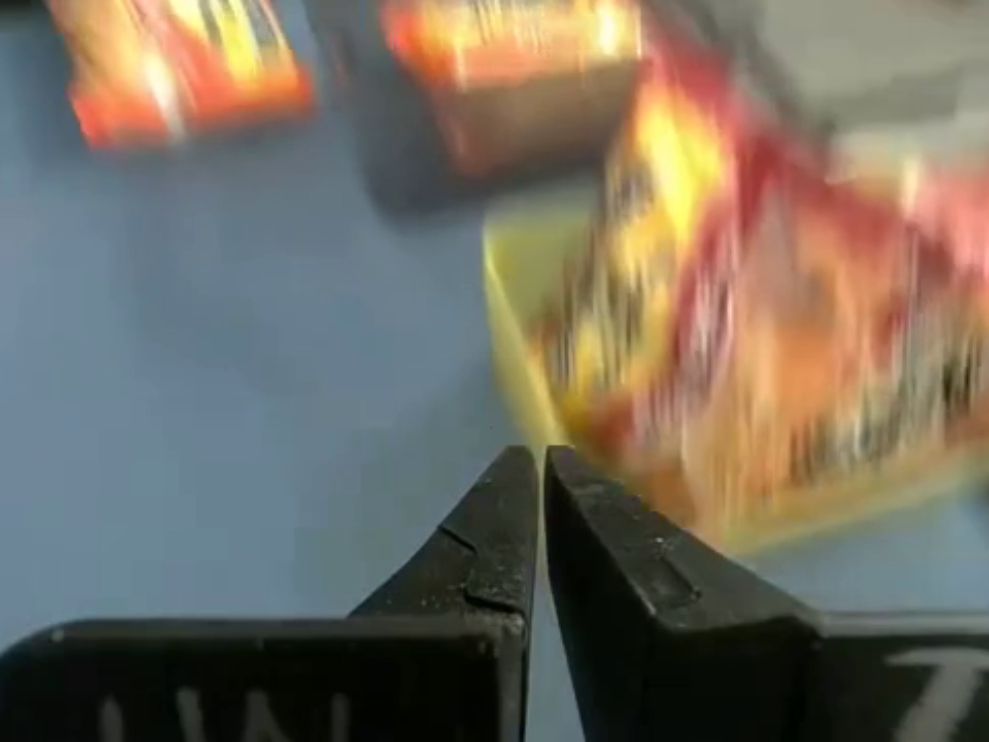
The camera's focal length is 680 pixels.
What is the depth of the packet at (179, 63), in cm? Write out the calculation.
True size: about 10.2 cm
Opposite edges: (75, 73), (292, 54)
Size in pixels = sqrt((292 - 75)^2 + (73 - 54)^2) = 218 px
Depth = focal length * true size / size in pixels = 680 * 10.2 / 218 = 31.8 cm
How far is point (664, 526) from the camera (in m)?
0.078
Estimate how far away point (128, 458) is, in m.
0.243
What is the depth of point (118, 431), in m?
0.249
